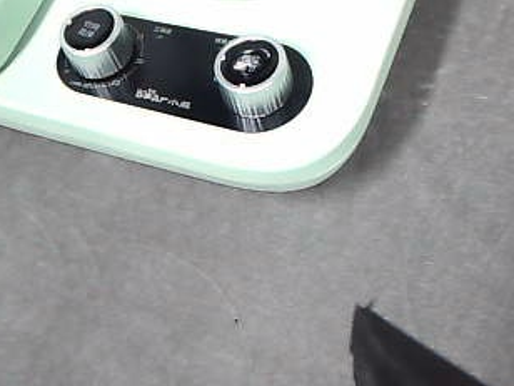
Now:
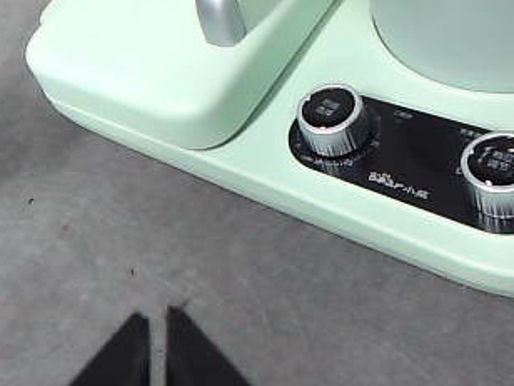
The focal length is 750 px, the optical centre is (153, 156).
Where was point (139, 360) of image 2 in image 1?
on the gripper
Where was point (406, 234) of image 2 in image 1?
[173, 145]
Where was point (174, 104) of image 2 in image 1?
out of view
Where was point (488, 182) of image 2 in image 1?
[241, 85]
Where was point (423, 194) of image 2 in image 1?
[185, 105]
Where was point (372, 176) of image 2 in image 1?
[139, 93]
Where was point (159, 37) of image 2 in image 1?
out of view
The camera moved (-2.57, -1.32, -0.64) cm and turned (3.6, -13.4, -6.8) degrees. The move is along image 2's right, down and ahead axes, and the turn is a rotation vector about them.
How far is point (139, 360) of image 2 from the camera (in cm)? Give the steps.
Same point in image 1: it moves with the camera, so can't triangulate
Depth ≈ 10.4 cm
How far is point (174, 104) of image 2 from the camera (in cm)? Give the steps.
Same point in image 1: out of view, so can't triangulate
Depth ≈ 40.7 cm
